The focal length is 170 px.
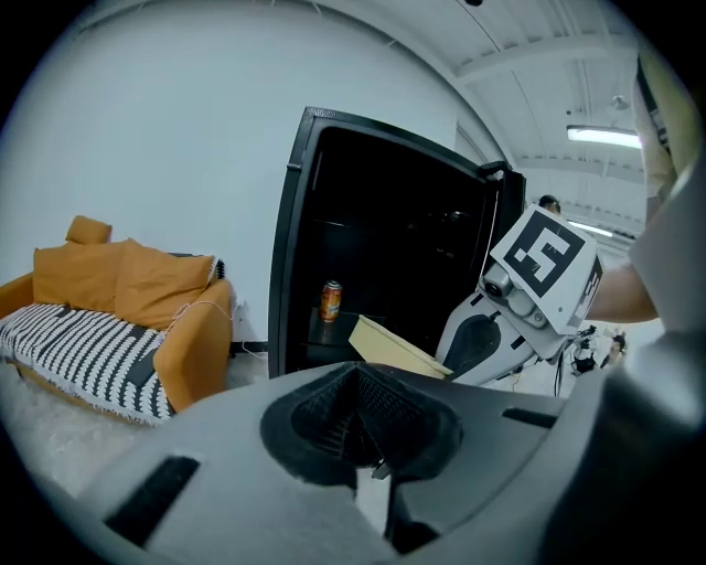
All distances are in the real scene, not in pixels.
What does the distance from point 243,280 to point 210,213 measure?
392 millimetres

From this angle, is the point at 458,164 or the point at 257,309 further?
the point at 257,309

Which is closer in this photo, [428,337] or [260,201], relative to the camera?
[428,337]

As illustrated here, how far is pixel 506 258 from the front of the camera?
11.3cm

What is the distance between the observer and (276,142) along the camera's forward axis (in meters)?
0.62

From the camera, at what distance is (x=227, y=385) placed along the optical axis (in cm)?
69.5

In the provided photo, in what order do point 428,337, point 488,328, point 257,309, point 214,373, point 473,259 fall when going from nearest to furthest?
point 488,328, point 473,259, point 428,337, point 214,373, point 257,309

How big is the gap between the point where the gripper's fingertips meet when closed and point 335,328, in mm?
394

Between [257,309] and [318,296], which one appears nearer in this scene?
[318,296]

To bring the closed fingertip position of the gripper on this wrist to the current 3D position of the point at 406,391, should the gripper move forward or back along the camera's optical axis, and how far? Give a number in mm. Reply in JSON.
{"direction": "back", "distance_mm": 42}

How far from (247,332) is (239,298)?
0.24m

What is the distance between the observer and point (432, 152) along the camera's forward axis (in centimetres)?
21.6

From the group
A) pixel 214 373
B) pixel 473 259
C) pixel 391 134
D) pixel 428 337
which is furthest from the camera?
pixel 214 373

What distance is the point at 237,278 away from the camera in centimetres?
79.8

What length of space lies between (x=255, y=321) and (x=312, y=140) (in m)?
1.00

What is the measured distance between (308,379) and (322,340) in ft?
1.22

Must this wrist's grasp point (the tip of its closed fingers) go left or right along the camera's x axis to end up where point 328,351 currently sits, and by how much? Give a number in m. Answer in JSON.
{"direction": "left", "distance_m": 0.076}

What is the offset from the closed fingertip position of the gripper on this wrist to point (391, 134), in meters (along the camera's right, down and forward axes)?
(0.049, -0.281, 0.093)

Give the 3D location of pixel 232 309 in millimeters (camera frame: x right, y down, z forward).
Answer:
(-686, 156, 813)

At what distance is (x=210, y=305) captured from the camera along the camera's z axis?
0.53m

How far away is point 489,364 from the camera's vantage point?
118mm

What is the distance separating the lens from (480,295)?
157 mm

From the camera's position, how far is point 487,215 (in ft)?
0.84

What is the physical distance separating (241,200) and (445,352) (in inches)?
37.61

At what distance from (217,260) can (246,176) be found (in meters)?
0.46

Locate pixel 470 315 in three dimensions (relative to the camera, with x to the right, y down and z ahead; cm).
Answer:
(12.6, 3.6, 15.6)

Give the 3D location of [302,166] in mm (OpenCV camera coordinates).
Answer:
(-72, -165, 204)
